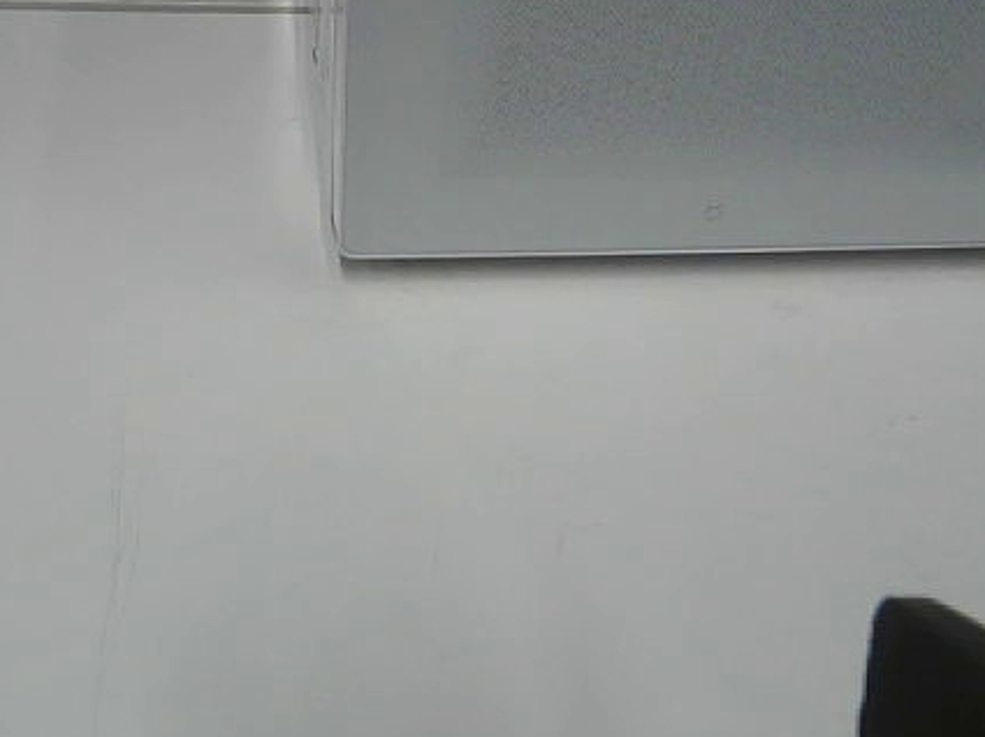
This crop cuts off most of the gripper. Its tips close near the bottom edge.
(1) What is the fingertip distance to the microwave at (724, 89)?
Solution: 40.7 centimeters.
